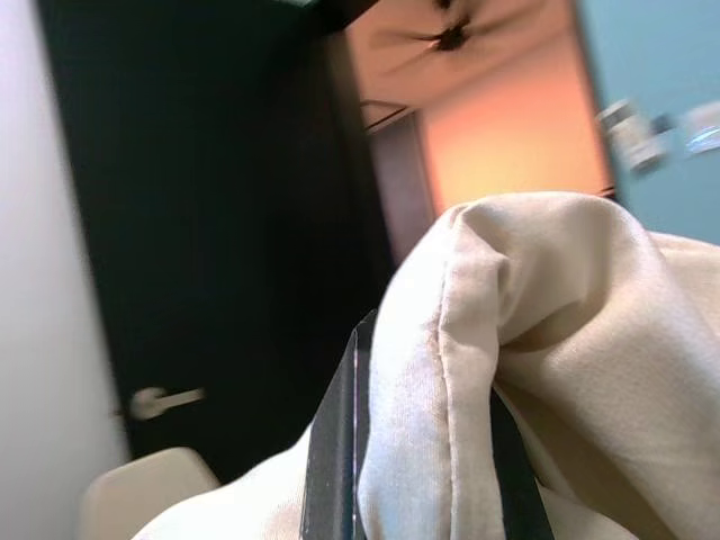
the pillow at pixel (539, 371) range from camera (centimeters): 8.2
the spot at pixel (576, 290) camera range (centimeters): 7.9
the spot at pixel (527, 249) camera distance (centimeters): 7.8
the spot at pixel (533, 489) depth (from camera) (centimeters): 6.2
